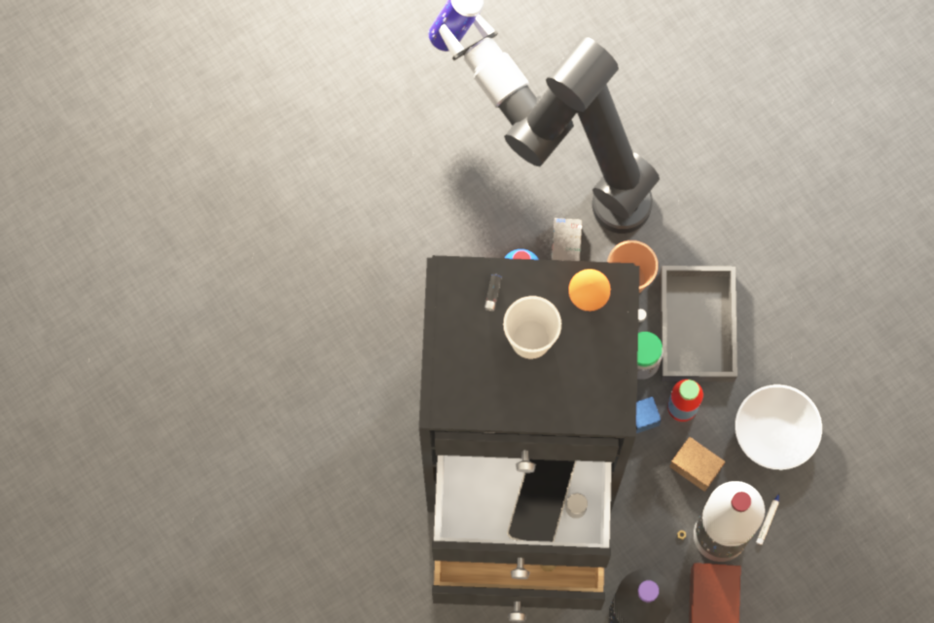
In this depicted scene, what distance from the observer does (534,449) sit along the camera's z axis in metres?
3.209

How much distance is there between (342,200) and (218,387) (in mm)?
386

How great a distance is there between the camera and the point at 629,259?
388.2 centimetres

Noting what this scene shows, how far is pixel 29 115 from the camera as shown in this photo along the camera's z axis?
156.45 inches

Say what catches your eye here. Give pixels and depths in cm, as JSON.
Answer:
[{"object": "ball", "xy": [590, 290], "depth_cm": 315.3}, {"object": "box", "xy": [697, 463], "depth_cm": 376.5}]

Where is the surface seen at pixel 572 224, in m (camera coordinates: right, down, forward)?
(0.177, -0.146, 3.882)

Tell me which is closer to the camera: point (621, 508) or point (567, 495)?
point (567, 495)

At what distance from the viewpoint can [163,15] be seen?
13.193 feet

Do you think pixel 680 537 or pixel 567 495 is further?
pixel 680 537

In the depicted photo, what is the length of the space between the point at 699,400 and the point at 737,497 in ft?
0.967

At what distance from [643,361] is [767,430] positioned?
0.813 feet

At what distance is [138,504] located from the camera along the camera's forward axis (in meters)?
3.797

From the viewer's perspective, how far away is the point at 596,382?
3177 mm

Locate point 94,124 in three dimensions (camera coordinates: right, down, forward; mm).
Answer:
(-639, -322, 3969)

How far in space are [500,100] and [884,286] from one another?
74.7 cm

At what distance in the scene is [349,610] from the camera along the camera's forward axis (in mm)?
3751

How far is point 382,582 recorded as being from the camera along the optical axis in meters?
3.763

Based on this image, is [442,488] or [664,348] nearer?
[442,488]
